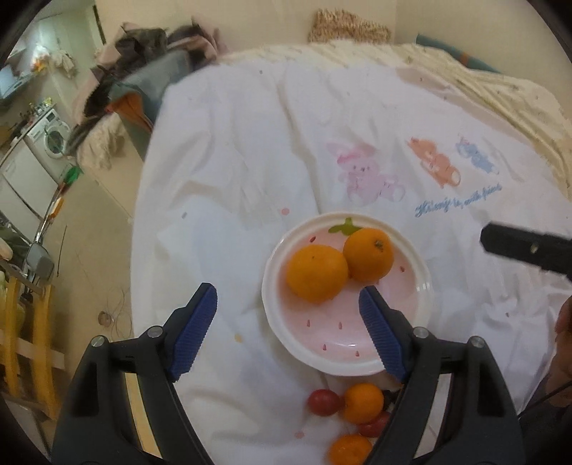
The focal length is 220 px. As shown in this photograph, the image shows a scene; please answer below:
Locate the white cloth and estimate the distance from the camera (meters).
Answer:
(250,143), 0.381 meters

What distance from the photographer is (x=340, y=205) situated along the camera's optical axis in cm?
30.9

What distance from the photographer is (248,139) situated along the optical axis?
388 millimetres

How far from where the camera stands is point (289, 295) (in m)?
0.238

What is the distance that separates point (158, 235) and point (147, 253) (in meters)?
0.032

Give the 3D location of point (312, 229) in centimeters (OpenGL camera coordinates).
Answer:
(3.1, 0.0, -27.3)

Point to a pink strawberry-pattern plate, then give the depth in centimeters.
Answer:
(322,343), 21.0 centimeters

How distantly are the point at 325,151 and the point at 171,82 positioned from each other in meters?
0.412

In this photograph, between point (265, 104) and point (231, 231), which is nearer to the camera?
point (231, 231)

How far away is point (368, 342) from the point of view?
0.209 metres

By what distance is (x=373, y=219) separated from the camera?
0.897ft

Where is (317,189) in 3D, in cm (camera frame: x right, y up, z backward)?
(4.6, 6.1, -32.5)

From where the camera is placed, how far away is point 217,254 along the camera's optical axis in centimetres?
25.8

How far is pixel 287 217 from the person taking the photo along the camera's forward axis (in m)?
0.296

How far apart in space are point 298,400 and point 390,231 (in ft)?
0.751

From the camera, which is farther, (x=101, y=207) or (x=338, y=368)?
(x=101, y=207)

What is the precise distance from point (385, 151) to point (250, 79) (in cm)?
43.6

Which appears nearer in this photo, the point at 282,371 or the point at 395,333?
the point at 395,333

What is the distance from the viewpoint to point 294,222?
11.44 inches
